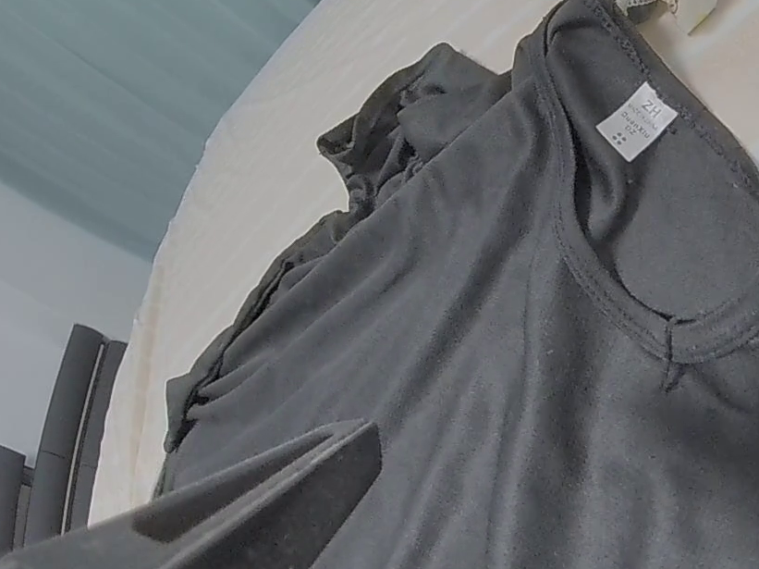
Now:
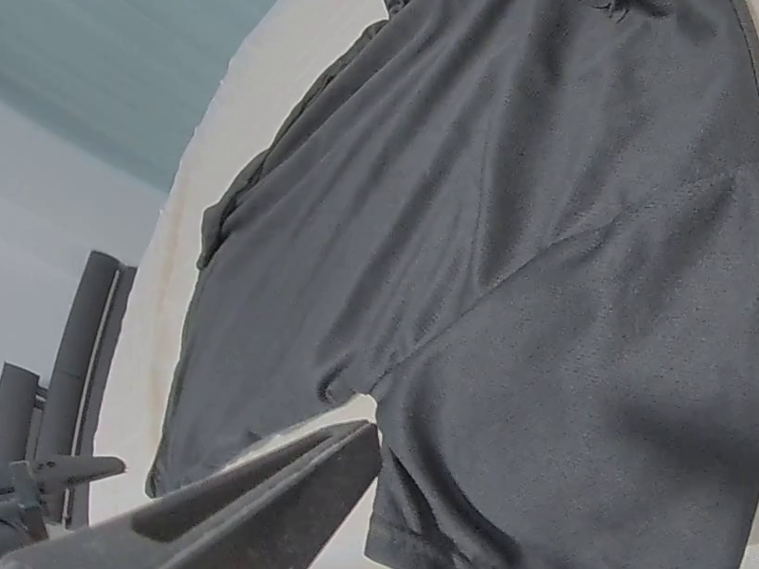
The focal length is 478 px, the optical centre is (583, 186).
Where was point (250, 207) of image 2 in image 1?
[213, 416]
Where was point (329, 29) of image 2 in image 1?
[293, 167]
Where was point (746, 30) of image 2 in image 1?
out of view
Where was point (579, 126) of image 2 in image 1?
out of view
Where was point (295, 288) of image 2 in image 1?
out of view
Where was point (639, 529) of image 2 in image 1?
out of view
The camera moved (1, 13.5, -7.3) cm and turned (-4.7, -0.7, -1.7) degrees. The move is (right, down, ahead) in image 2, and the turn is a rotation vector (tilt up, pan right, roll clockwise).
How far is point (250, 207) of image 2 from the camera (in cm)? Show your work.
Match in image 1: (213, 416)
Lens distortion: too large to triangulate
Depth: about 40.2 cm
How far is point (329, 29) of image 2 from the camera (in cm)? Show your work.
Match in image 1: (293, 167)
Lens distortion: too large to triangulate
Depth: about 57.0 cm
